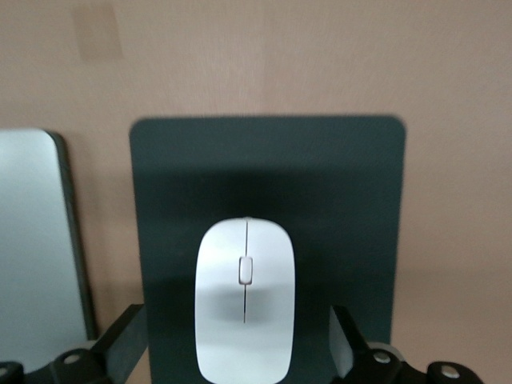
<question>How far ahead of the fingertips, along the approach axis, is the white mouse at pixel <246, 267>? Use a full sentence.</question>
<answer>The forward offset of the white mouse at pixel <246, 267> from the gripper's fingertips along the gripper's axis is 2.5 cm.</answer>
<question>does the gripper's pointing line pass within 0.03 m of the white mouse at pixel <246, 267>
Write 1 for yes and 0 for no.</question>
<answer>1</answer>
